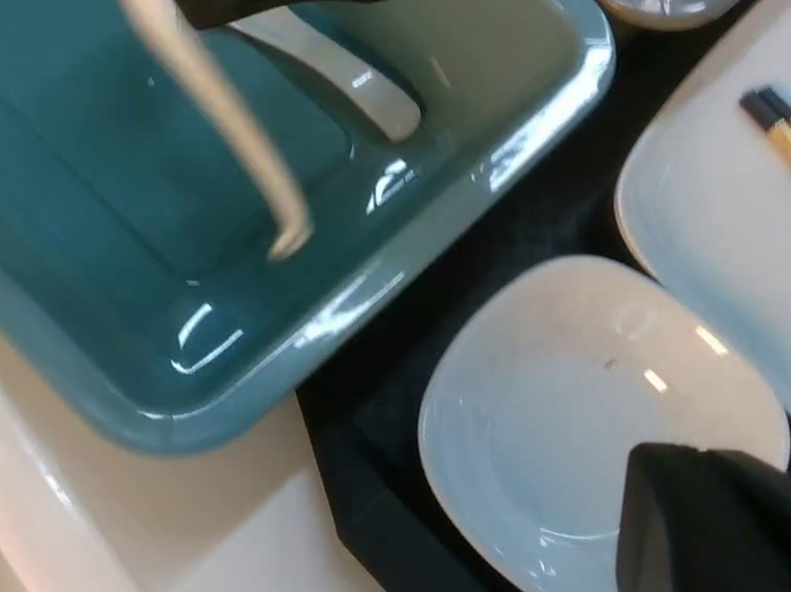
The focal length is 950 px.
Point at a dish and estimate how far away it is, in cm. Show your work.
Position in the image: (585, 372)
Endpoints: (471, 543), (700, 323)
Span in the image = sqrt((700 - 471)**2 + (543 - 323)**2) = 318 px
Real span ~ 12.2 cm
Distance = focal length * real span / span in the image = 950 * 12.2 / 318 = 36.4 cm
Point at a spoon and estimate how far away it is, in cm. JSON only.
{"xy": [272, 30], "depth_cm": 41.0}
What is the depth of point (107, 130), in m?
0.397
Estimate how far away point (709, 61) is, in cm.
41.8
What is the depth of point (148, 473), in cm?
35.1
